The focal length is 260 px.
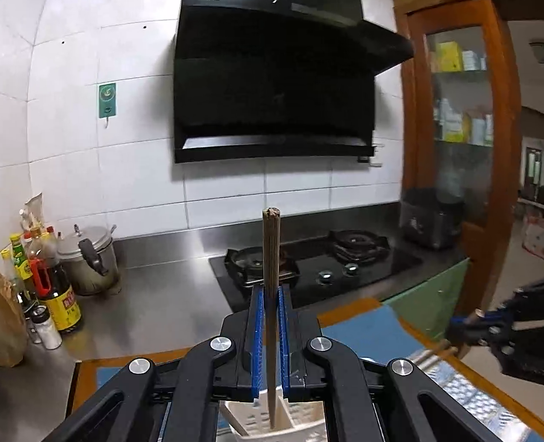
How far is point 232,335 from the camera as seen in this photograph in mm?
85

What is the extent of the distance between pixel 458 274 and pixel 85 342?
1.422 metres

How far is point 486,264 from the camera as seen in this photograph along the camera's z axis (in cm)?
94.8

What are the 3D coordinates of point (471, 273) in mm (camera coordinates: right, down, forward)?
(986, 257, 1013)

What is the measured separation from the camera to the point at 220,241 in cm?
104.4

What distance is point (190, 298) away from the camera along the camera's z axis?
74.2 centimetres

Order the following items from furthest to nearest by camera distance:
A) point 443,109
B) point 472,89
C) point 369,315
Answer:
point 443,109, point 472,89, point 369,315

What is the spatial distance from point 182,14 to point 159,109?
0.388 metres

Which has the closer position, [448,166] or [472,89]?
[472,89]

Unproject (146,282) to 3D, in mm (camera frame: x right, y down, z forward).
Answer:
(-434, 209, 821)

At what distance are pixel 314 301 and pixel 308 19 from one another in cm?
85.4

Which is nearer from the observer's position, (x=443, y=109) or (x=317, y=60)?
(x=317, y=60)

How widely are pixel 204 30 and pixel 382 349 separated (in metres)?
0.966

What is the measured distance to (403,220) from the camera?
1122mm

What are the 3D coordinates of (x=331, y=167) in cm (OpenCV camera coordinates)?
(27.4, -24.8, 118.6)

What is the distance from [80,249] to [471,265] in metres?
1.601

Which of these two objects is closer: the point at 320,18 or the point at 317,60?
the point at 320,18

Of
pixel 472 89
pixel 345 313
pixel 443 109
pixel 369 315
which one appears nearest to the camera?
pixel 369 315

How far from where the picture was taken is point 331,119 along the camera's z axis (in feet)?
3.403

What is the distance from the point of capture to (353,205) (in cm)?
129.4

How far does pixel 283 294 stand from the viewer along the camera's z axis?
112mm

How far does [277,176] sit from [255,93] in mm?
359

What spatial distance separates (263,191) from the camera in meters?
1.090
